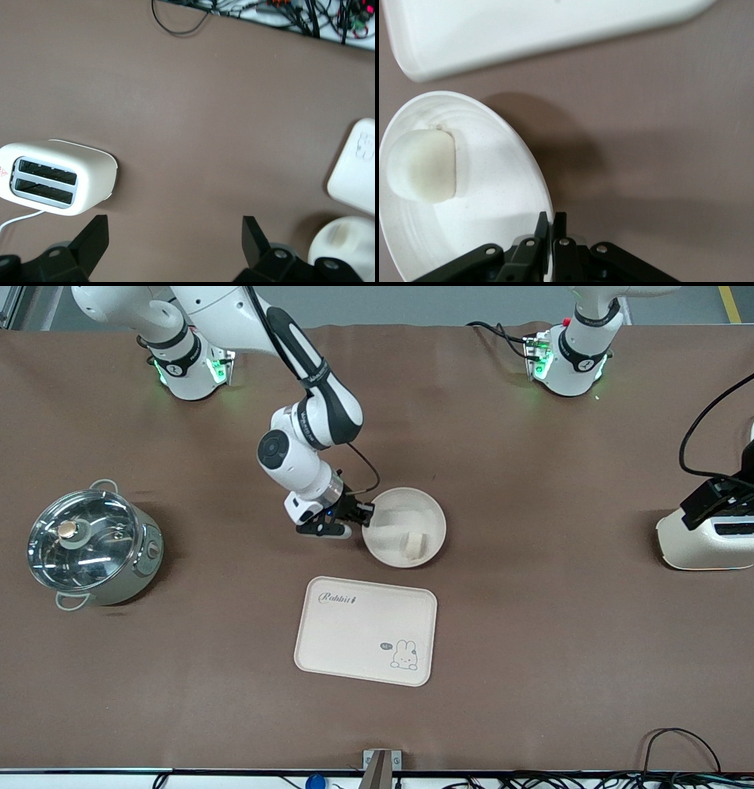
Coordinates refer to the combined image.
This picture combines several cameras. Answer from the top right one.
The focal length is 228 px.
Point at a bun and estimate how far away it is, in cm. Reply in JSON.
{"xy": [423, 165], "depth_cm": 19.7}
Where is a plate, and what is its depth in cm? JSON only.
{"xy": [485, 235], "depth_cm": 20.0}
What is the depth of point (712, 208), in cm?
15.0
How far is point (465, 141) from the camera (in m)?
0.20
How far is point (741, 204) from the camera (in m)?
0.14
